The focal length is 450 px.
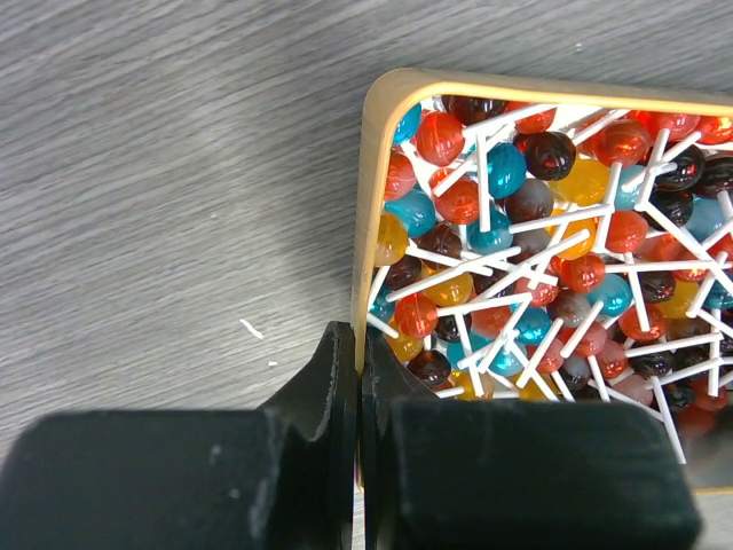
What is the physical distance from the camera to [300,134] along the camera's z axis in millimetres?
141

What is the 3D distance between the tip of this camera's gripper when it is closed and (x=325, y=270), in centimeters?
2.7

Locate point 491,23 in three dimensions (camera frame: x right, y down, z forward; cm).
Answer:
(3.7, -7.5, 13.1)

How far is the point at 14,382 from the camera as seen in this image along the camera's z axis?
0.174m

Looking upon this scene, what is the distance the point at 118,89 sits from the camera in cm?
13.2

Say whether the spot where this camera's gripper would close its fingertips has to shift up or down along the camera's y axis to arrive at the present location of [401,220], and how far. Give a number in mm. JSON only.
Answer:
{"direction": "up", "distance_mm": 35}

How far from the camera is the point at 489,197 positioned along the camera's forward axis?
0.457 ft

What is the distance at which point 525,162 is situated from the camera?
134mm

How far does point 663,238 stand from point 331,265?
0.113 m

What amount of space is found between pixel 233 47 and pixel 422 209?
2.85 inches

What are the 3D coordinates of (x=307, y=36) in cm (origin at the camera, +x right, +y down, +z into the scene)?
(-1.7, -7.0, 12.9)

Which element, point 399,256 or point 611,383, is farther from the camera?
point 611,383

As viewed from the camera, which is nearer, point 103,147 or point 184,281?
point 103,147

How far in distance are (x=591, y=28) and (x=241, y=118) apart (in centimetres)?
10.9

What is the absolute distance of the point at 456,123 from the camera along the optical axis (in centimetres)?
12.5

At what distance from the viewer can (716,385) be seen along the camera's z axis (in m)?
0.164

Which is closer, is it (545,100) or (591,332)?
(545,100)

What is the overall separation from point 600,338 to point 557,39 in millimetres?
99

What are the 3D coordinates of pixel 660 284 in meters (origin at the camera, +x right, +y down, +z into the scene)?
(0.099, 0.002, 0.150)

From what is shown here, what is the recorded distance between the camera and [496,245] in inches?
5.50

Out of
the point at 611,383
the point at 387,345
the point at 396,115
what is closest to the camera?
the point at 396,115

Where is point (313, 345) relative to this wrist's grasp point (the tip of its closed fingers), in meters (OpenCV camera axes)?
(-0.018, 0.008, 0.027)

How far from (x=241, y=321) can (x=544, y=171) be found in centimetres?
11.7

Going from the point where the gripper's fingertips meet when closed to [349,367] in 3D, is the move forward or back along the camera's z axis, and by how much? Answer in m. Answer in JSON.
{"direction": "back", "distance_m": 0.046}

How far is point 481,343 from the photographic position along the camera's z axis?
0.156 metres

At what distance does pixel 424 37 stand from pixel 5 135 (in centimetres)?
13.0

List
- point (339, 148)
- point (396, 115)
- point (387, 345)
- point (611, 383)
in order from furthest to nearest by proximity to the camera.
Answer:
point (611, 383), point (339, 148), point (387, 345), point (396, 115)
